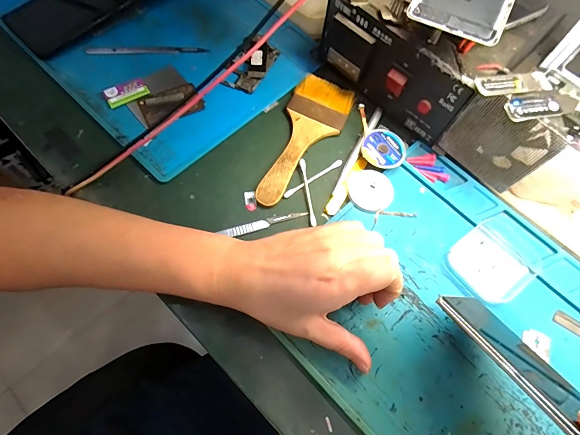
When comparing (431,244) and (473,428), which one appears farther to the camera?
(431,244)

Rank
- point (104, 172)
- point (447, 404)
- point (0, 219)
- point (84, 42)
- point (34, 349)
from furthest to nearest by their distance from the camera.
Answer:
point (34, 349) → point (84, 42) → point (104, 172) → point (447, 404) → point (0, 219)

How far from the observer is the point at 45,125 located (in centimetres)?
35.2

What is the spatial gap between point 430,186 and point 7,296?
3.345 feet

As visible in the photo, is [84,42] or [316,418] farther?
[84,42]

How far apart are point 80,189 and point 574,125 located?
16.61 inches

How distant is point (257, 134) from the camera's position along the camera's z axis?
13.99 inches

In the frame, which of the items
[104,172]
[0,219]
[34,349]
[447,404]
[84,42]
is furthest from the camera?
[34,349]

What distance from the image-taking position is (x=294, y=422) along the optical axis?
24.2 cm

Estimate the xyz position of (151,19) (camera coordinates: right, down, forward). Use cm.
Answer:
(-16.4, -23.4, 41.3)

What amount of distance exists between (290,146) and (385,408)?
249 millimetres

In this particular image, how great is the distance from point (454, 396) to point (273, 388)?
143mm

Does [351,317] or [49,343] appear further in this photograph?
[49,343]

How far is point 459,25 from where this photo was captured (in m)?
0.27

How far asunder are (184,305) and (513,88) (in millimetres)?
319

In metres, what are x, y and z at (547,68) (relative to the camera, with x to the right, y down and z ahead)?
(0.306, -0.175, 0.412)

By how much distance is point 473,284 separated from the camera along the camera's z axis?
0.975ft

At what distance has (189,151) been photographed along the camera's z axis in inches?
13.21

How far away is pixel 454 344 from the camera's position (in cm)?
27.3

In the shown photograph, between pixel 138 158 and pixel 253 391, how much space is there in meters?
0.23

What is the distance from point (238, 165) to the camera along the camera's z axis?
0.34 m

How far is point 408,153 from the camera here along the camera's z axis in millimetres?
350

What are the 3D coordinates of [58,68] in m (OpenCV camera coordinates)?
(-0.247, -0.157, 0.366)
